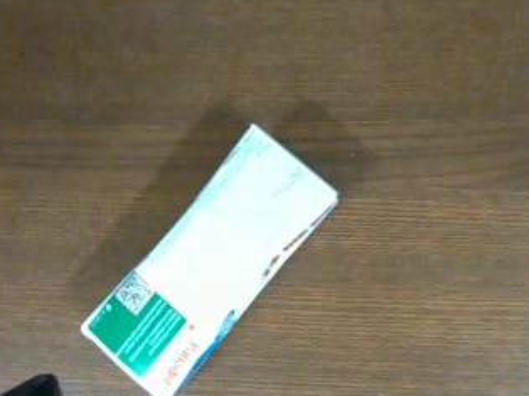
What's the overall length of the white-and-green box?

11.7 cm

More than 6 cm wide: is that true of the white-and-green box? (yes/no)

no

